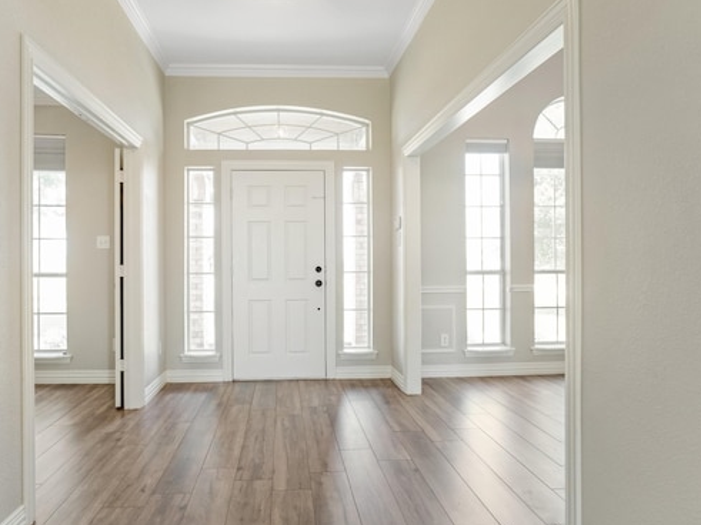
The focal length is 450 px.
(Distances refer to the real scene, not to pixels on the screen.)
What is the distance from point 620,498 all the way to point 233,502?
1.62 m

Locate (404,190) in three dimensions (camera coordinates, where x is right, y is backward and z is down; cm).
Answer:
(47, -404, -64)

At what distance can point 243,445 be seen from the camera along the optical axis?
2.84m

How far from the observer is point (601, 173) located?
1.61 m

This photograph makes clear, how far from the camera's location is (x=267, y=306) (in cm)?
438

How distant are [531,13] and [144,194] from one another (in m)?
2.98

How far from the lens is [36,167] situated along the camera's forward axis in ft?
13.8

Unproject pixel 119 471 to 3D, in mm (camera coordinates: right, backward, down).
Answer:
(-1311, -2445, 1183)

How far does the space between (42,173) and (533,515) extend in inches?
191

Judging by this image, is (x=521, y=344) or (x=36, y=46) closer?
(x=36, y=46)

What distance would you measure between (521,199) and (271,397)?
125 inches

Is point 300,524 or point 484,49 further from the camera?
point 484,49

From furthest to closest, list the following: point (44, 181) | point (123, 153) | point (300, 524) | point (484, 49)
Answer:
point (44, 181) → point (123, 153) → point (484, 49) → point (300, 524)

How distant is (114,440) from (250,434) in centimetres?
90

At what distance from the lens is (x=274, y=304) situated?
438 cm

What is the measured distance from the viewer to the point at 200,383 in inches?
167

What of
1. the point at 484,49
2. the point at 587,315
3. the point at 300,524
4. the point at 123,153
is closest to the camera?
the point at 587,315

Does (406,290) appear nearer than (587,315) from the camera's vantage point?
No

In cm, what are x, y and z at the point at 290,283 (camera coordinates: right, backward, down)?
(-60, -439, 20)

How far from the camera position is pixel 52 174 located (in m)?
4.22

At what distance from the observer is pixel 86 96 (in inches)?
94.4

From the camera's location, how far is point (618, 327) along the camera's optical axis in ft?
5.02

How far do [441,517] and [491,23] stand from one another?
7.94 feet
